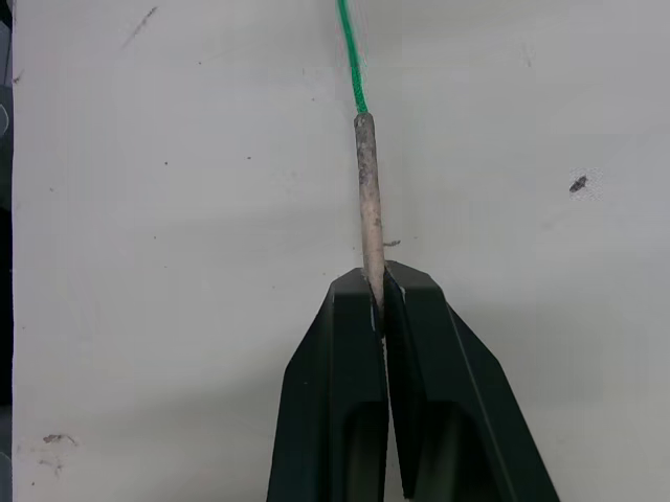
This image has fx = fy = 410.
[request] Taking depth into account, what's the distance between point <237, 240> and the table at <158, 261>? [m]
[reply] 0.022 m
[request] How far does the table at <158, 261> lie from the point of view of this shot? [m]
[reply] 0.111 m
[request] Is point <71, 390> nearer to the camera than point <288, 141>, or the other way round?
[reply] point <71, 390>
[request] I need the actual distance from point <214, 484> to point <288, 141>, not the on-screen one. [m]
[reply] 0.091 m
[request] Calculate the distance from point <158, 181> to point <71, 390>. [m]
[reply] 0.059 m
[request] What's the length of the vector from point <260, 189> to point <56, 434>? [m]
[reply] 0.079 m
